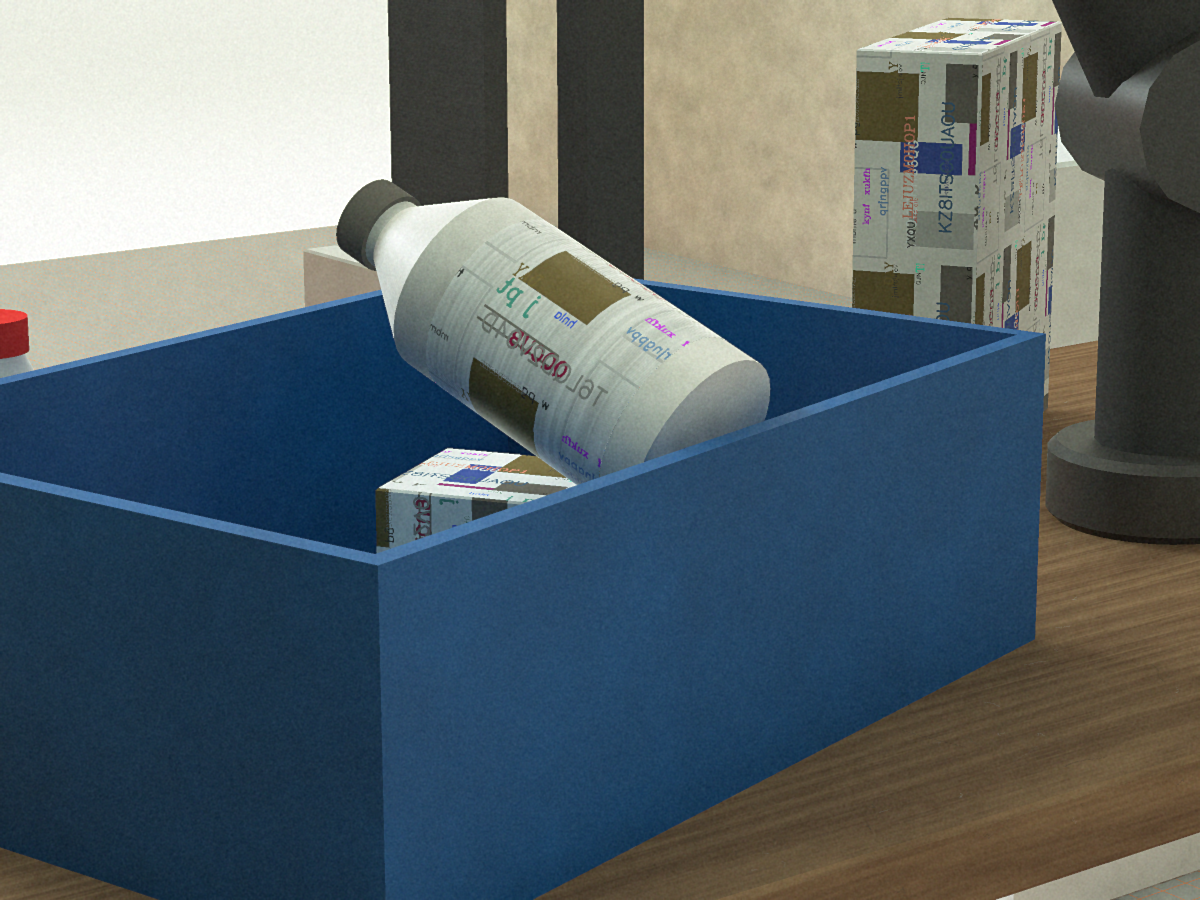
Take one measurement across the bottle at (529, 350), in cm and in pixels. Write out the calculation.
Physical size ~ 6.7 cm
Edge pixels: (484, 418), (594, 253)
Apparent size = sqrt((594 - 484)**2 + (418 - 253)**2) = 198 px
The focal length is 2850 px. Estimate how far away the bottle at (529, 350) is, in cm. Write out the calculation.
Distance from the camera = focal length * physical size / apparent size = 2850 * 6.7 / 198 = 96.4 cm
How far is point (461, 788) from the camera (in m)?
0.82
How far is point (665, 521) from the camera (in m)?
0.88
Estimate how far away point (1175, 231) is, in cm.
120.7
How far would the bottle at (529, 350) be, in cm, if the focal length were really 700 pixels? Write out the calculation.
Distance from the camera = focal length * physical size / apparent size = 700 * 6.7 / 198 = 23.7 cm
